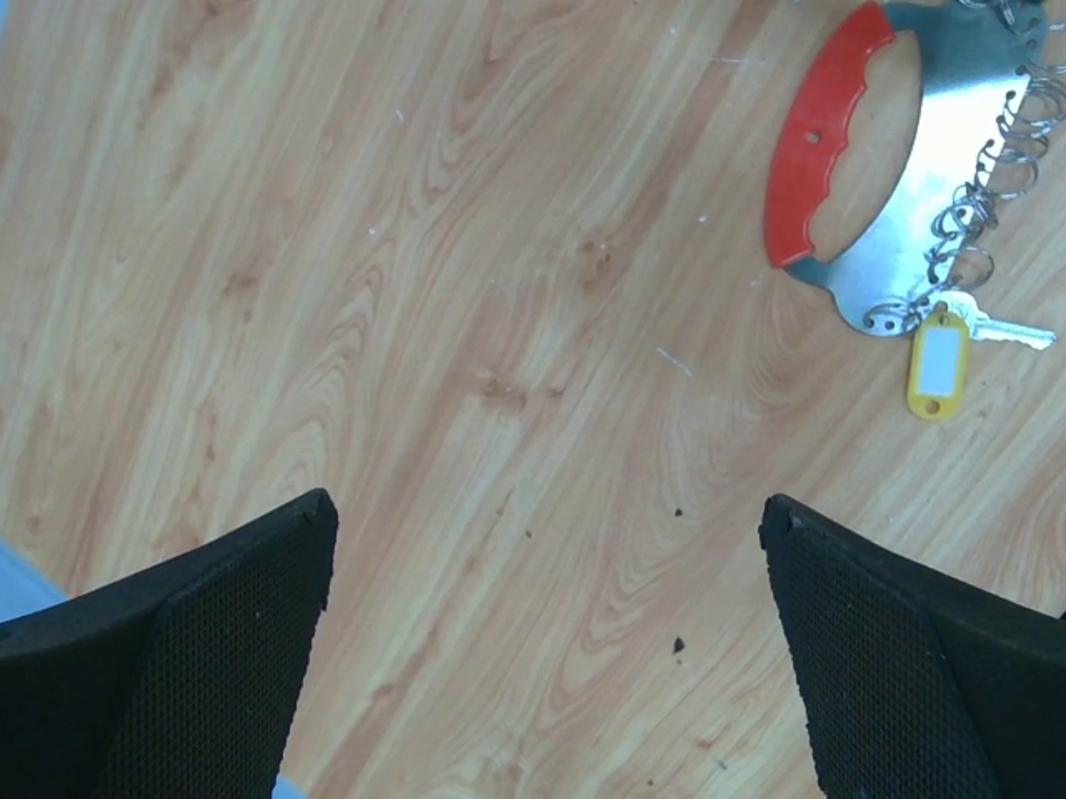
Can you tell how far the yellow-tagged key is from the camera, in inches? Answer in JSON.
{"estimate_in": 12.7}
how long is the yellow-tagged key
Answer in inches. Answer in JSON.
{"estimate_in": 2.0}
